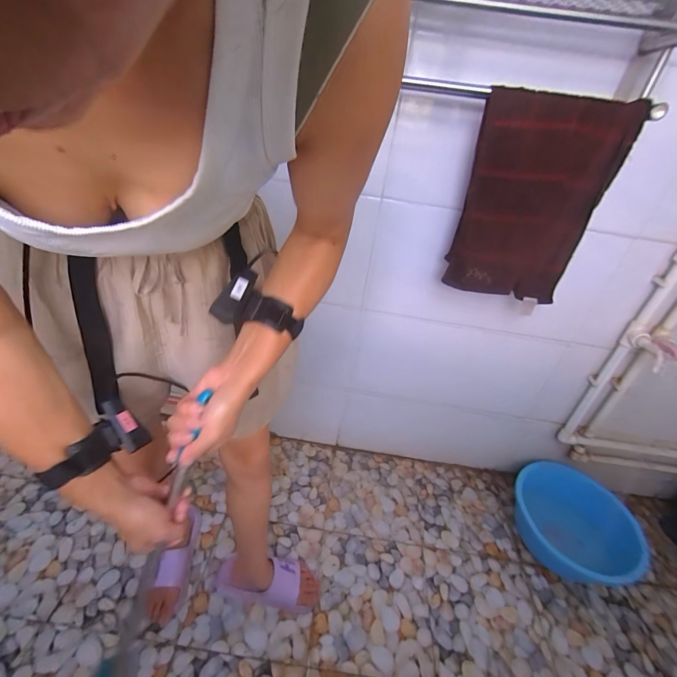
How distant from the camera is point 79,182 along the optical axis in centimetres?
22.8

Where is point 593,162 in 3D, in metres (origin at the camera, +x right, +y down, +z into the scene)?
(0.448, -0.310, 0.586)

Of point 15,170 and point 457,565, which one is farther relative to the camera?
point 457,565

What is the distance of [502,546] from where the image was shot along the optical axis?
1.042 meters

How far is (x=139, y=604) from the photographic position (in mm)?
811

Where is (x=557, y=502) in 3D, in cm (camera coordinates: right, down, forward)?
(67.9, 51.1, 103.6)

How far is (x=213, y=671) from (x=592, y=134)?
1318 millimetres

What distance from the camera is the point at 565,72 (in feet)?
2.035

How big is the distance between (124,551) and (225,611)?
321 mm

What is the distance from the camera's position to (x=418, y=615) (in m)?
0.876

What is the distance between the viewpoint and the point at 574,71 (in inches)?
24.20

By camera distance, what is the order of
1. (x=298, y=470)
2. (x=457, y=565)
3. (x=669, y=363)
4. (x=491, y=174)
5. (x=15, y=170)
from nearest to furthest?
1. (x=15, y=170)
2. (x=491, y=174)
3. (x=669, y=363)
4. (x=457, y=565)
5. (x=298, y=470)

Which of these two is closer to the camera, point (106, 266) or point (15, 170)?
point (15, 170)

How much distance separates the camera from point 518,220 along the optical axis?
66.7cm

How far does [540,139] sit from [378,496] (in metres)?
1.076

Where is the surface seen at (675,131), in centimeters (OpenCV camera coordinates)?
(69.1, -42.4, 68.3)

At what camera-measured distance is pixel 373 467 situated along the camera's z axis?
1245 millimetres

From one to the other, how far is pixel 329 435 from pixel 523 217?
960mm

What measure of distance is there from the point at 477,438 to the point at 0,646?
4.515 ft

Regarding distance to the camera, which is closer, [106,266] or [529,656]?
[106,266]

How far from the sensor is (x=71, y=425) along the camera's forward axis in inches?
13.24

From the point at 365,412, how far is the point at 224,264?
3.116 ft

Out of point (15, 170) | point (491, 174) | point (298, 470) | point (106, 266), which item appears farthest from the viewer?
point (298, 470)
